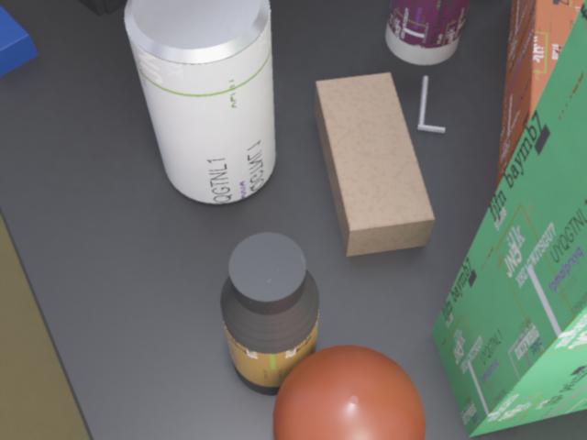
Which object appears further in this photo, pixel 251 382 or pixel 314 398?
pixel 251 382

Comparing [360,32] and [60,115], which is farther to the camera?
[360,32]

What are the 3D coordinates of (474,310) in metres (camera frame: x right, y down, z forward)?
(0.076, 0.038, 0.290)

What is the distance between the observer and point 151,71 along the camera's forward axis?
31.2 cm

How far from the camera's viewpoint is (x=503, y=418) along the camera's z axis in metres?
0.31

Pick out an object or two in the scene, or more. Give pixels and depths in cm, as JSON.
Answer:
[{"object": "bottle", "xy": [269, 311], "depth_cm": 26.8}, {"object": "box", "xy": [371, 165], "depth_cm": 37.8}]

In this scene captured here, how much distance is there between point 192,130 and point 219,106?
23 mm

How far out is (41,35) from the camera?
1.543 feet

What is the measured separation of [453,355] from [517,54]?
197mm

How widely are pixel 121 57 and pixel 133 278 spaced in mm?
165

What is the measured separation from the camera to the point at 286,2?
48.7cm

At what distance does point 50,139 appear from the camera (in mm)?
425

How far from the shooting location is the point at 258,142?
1.198 feet

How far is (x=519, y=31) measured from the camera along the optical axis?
42.9cm

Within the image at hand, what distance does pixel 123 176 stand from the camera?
0.41 m

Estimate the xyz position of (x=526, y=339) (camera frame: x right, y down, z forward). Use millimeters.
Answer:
(82, 42, 244)

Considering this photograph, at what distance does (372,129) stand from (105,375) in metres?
0.20

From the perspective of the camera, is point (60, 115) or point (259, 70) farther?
point (60, 115)
